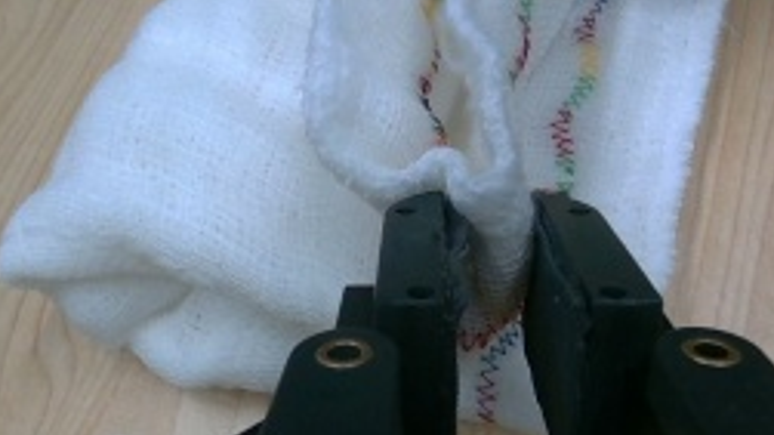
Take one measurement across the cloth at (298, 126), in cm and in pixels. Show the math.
True size ~ 12.4 cm
Edge pixels: (91, 98), (684, 180)
Size in pixels = sqrt((684 - 91)**2 + (180 - 98)**2) = 599 px
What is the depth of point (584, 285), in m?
0.08
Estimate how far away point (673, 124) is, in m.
0.15
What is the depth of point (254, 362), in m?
0.13
